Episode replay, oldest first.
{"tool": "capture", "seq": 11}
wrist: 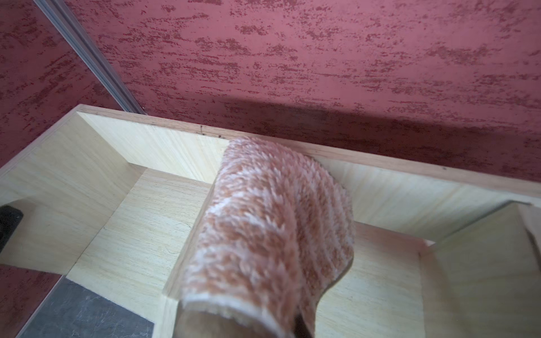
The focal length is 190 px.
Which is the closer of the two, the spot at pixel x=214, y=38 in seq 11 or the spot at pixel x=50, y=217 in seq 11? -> The spot at pixel x=50, y=217 in seq 11
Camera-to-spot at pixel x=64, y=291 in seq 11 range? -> 44.7 cm
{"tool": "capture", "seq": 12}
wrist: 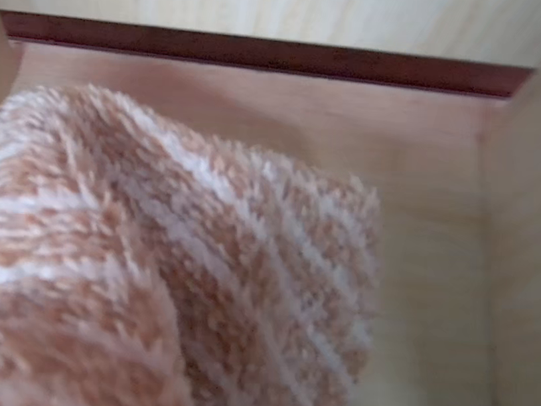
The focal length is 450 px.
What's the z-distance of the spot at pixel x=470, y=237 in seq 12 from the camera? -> 17.5 cm
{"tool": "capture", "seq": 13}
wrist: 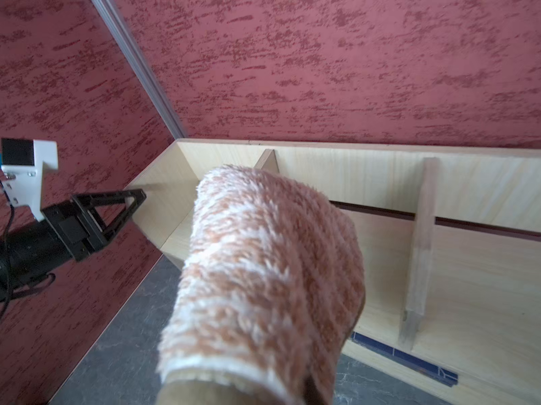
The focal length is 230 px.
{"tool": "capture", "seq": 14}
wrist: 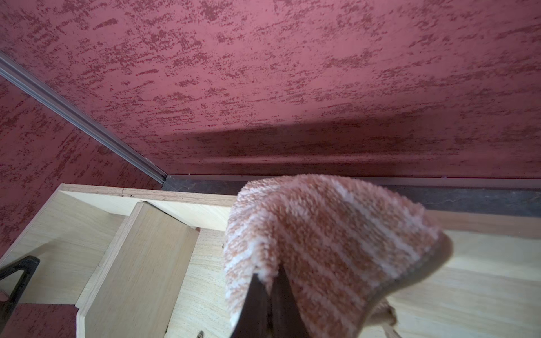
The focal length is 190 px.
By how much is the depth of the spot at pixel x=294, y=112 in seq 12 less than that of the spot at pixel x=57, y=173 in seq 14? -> 35.1 cm
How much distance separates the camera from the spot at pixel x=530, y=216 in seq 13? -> 21.7 cm
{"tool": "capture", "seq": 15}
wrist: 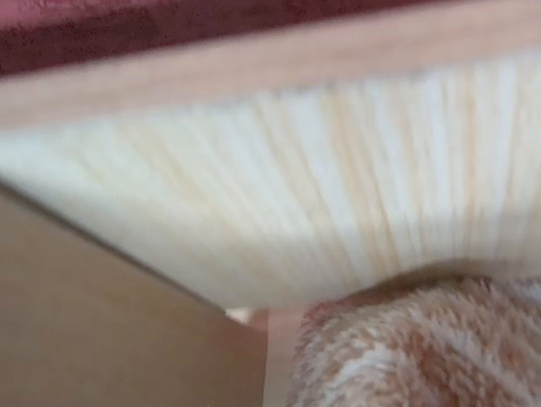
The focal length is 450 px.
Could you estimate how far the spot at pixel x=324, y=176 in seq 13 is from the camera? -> 30.0 cm
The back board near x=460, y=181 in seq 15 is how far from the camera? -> 8.3 cm
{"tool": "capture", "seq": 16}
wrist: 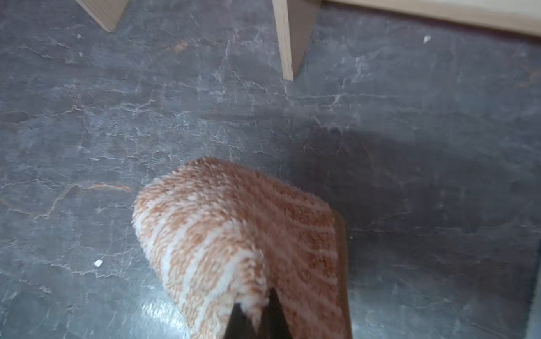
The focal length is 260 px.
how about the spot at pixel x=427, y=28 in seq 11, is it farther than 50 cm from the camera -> No
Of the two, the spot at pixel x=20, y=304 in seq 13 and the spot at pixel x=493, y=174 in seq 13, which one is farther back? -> The spot at pixel x=20, y=304 in seq 13
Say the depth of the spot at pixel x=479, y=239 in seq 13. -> 26.3 cm
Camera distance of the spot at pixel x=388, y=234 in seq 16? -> 24.1 cm
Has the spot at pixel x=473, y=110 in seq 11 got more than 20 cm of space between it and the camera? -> Yes
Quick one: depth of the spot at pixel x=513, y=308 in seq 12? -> 15.2 cm
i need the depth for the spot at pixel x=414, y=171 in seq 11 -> 12.3 cm
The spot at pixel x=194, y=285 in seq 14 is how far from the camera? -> 25.9 cm
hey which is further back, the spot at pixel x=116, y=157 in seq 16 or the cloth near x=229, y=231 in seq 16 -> The spot at pixel x=116, y=157 in seq 16
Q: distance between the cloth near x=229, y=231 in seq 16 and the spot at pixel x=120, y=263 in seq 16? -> 23.3 cm
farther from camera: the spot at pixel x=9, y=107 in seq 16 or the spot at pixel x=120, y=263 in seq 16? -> The spot at pixel x=9, y=107 in seq 16
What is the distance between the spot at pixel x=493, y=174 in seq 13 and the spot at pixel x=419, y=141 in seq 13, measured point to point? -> 29.8 cm
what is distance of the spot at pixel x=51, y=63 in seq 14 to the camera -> 43.1 cm
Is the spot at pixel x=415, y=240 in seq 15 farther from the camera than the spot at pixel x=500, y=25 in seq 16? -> No
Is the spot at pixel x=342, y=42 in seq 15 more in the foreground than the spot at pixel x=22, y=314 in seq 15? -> Yes
